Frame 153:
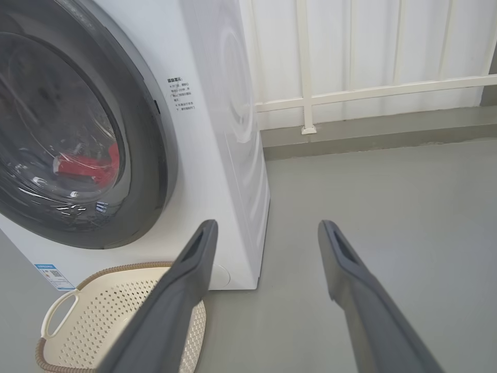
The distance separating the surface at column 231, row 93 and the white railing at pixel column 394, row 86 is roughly 89.9 cm.
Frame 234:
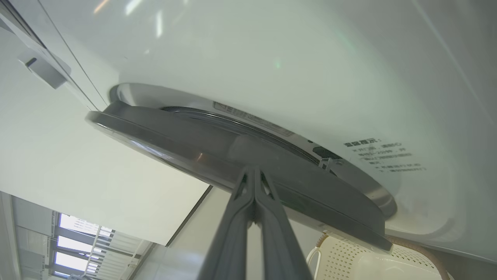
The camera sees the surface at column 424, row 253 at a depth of 31.3 cm.
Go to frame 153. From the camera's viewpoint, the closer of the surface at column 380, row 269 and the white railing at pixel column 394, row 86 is the surface at column 380, row 269.
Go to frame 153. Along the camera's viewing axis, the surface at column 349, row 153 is 108.9 cm out.
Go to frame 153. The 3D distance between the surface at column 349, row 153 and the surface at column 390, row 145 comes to 17.0 cm.
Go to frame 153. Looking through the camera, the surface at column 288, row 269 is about 62.3 cm away.
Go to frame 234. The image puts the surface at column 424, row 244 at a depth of 31.6 cm.
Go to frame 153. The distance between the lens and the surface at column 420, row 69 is 100.3 cm.
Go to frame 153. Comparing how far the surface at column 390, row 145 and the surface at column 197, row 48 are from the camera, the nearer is the surface at column 197, row 48.
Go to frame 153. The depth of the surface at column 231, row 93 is 47.6 cm.
